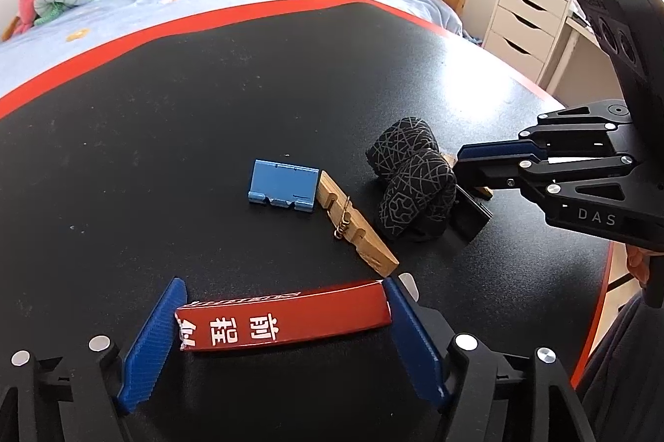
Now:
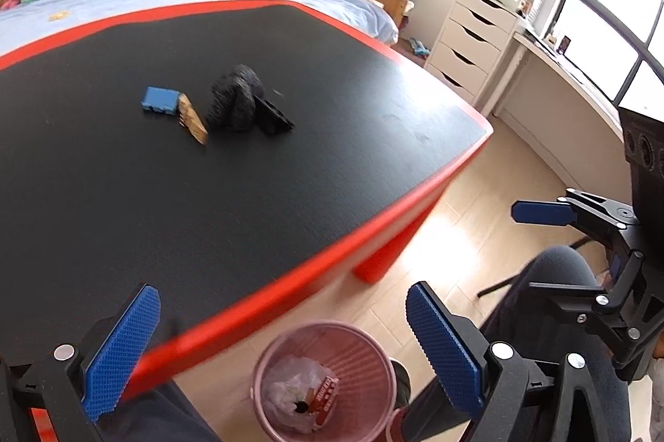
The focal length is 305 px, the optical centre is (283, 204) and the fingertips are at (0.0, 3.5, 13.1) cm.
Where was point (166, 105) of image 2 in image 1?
[296, 196]
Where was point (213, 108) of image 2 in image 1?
[393, 209]
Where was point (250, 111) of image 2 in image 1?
[449, 208]
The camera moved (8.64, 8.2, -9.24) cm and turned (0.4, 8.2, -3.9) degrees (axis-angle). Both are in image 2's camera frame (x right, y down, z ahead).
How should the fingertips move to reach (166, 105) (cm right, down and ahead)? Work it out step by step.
Match in image 1: (296, 196)
Lens distortion: too large to triangulate
Estimated depth ≈ 23.9 cm
Right of the camera ≈ -10.1 cm
Down from the camera ≈ -8.5 cm
From the fingertips = (right, down, depth) − fingertips = (-10.1, -8.5, 23.9) − (0.0, 3.5, 13.1) = (-10.1, -12.0, 10.8) cm
Between the fingers? no
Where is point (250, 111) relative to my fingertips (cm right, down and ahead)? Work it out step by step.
Match in image 1: (449, 208)
Lens distortion: too large to triangulate
Estimated depth ≈ 23.4 cm
Right of the camera ≈ -2.6 cm
Down from the camera ≈ -7.3 cm
From the fingertips = (right, down, depth) − fingertips = (-2.6, -7.3, 23.4) − (0.0, 3.5, 13.1) = (-2.6, -10.8, 10.3) cm
Between the fingers? no
